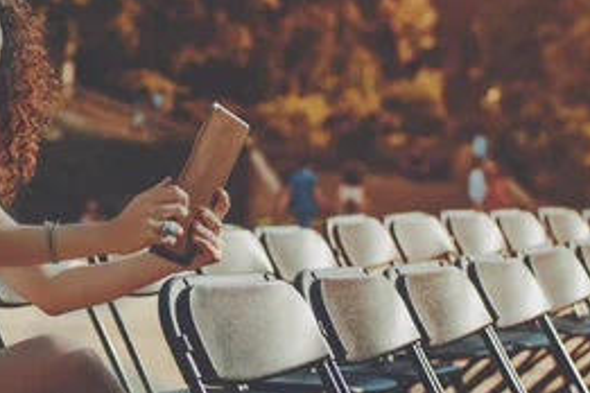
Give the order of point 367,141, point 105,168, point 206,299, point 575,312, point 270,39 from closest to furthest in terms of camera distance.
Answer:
point 206,299, point 575,312, point 105,168, point 270,39, point 367,141

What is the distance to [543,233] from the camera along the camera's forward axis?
825 centimetres

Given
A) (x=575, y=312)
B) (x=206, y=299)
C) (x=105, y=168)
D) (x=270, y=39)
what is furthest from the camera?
(x=270, y=39)

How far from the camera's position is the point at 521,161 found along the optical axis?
3429cm

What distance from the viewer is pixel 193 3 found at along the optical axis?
26852mm

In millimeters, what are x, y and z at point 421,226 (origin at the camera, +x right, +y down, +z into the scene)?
(576, 140, 7419)

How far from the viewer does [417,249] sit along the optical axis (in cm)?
729

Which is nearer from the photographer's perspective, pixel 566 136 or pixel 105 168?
pixel 105 168

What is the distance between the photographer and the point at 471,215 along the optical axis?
797 centimetres

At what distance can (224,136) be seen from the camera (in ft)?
9.56

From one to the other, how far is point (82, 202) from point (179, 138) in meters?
2.38

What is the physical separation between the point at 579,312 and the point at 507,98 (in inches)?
1053

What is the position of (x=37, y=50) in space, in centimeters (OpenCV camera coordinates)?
(-60, -34, 373)

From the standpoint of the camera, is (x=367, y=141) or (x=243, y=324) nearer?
(x=243, y=324)

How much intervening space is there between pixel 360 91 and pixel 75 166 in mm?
9149

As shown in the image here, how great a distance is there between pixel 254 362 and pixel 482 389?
555 cm

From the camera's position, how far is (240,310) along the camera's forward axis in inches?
142

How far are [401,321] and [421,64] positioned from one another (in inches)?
1248

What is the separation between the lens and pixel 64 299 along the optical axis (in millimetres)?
3609

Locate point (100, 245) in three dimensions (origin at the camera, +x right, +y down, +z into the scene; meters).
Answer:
(-0.37, 0.09, 3.04)

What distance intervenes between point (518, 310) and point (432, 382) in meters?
0.71

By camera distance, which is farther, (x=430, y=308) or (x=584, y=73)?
(x=584, y=73)

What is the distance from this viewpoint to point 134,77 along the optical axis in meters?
31.4
